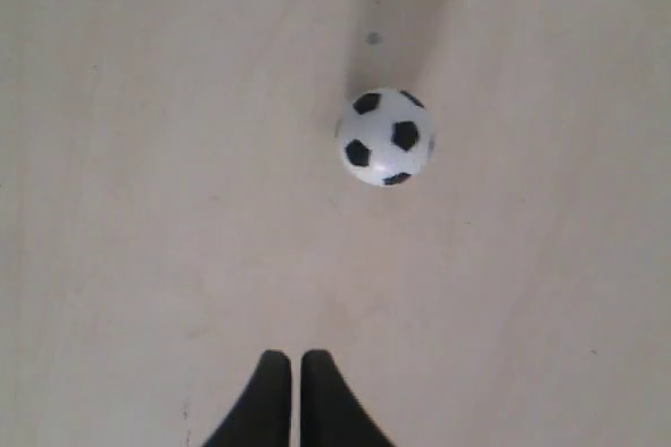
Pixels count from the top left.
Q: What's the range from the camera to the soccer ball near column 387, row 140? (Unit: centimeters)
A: 18.6 cm
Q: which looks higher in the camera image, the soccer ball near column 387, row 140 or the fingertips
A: the soccer ball near column 387, row 140
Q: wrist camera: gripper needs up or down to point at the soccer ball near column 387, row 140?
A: up
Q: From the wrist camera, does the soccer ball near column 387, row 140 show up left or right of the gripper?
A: right
